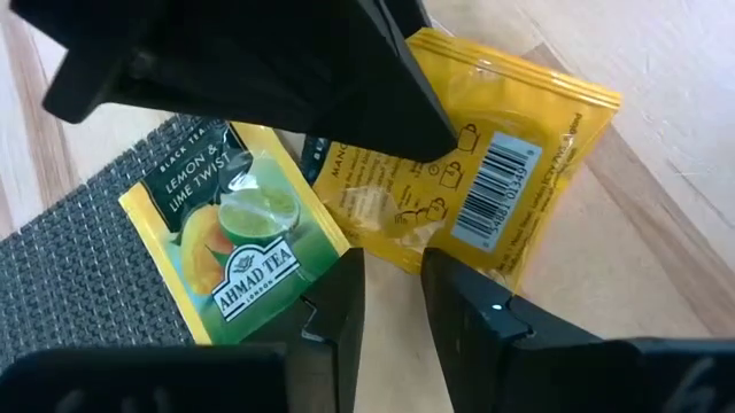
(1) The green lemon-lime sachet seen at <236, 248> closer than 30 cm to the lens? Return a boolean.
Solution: true
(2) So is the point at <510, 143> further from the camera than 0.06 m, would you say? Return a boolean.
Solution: true
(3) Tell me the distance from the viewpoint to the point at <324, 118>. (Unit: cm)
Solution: 9.4
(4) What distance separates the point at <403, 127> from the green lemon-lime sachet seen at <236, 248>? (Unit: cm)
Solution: 6.8
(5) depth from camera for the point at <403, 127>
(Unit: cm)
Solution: 9.9
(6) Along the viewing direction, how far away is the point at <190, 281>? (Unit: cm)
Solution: 12.7
